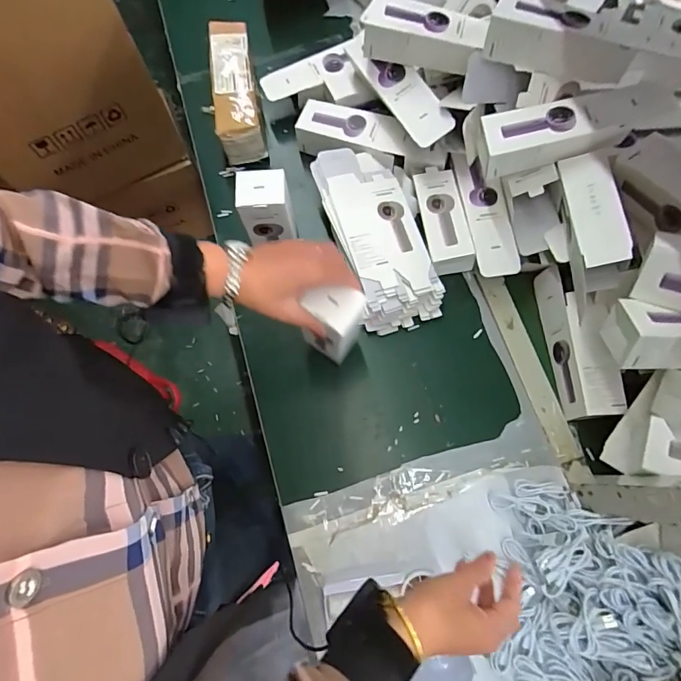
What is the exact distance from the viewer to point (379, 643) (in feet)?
1.238

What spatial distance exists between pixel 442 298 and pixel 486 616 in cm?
43.1

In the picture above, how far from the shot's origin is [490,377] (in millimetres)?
684

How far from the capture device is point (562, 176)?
0.618 meters

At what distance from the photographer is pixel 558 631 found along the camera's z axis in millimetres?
550

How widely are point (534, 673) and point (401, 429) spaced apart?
348 mm

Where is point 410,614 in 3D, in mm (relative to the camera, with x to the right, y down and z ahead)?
(63, 248, 392)

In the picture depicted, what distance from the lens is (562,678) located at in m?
0.551

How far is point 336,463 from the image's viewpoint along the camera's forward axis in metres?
0.650

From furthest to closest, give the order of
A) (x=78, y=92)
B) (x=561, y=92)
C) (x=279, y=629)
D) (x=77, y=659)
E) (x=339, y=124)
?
(x=78, y=92) → (x=279, y=629) → (x=339, y=124) → (x=561, y=92) → (x=77, y=659)

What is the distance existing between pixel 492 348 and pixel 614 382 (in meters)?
0.172

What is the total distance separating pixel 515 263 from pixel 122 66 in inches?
42.01

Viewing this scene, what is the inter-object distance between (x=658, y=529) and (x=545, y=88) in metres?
0.620

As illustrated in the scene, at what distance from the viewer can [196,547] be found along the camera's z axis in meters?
0.355

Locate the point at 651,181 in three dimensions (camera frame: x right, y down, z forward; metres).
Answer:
(0.403, -0.205, 0.560)

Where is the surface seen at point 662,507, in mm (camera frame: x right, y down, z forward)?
(333, 172, 447)

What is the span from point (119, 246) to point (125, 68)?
97.6cm

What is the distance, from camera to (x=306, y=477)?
0.645m

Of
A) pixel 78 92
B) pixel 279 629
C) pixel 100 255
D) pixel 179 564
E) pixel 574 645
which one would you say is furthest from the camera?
pixel 78 92

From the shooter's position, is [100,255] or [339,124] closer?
[100,255]

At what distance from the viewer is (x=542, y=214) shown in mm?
662

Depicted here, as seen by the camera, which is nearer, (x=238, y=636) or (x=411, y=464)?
(x=411, y=464)

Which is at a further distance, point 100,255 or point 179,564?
point 100,255
